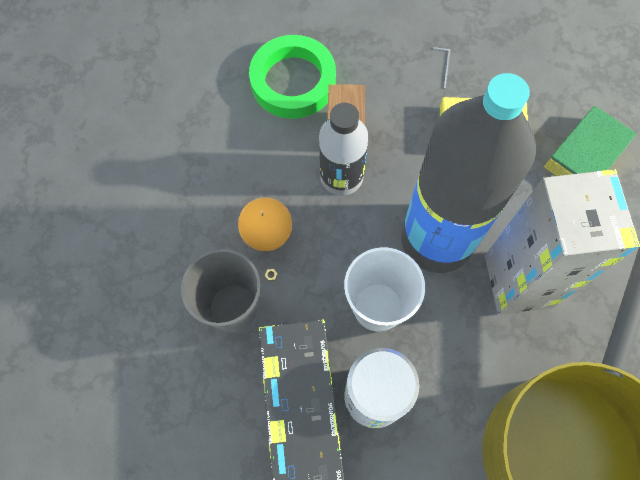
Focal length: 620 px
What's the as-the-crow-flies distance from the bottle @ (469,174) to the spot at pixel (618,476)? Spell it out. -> three hundred eighty-two millimetres
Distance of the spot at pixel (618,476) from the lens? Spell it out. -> six hundred forty-nine millimetres
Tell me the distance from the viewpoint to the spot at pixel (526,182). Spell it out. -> seven hundred sixty-nine millimetres
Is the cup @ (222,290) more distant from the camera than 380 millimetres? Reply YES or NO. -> YES
